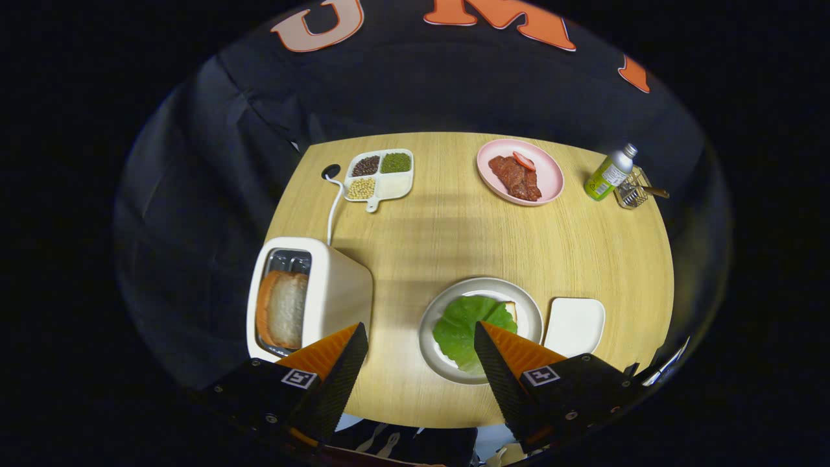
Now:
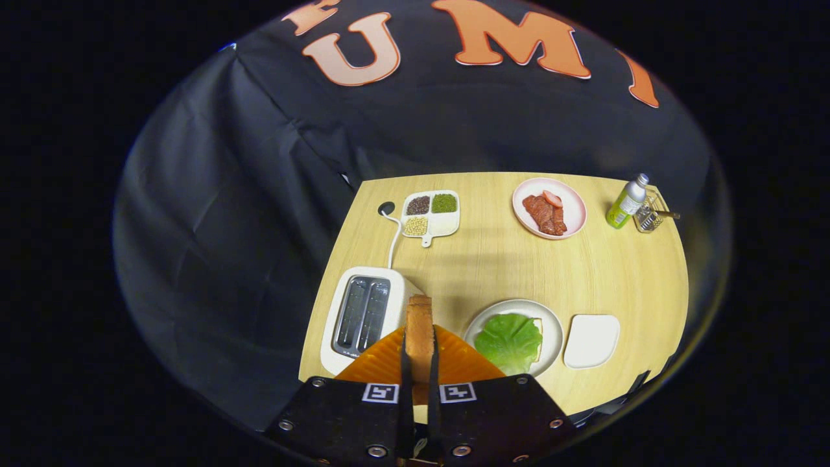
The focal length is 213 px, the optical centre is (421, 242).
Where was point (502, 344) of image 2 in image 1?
[468, 335]
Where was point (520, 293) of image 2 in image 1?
[487, 269]
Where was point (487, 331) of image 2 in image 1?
[447, 319]
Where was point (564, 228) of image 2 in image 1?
[538, 194]
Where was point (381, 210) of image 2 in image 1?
[325, 174]
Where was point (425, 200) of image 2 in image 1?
[375, 159]
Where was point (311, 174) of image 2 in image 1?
[259, 143]
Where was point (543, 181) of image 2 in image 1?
[513, 142]
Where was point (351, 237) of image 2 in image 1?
[290, 206]
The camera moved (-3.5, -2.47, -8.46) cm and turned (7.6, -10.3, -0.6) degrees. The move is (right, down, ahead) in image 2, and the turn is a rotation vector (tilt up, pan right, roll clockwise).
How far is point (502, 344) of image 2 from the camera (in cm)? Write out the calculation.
Match in image 1: (468, 335)
Lens distortion: too large to triangulate
Estimated depth ≈ 33.3 cm
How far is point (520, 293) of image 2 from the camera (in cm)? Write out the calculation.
Match in image 1: (487, 269)
Lens distortion: too large to triangulate
Estimated depth ≈ 40.5 cm
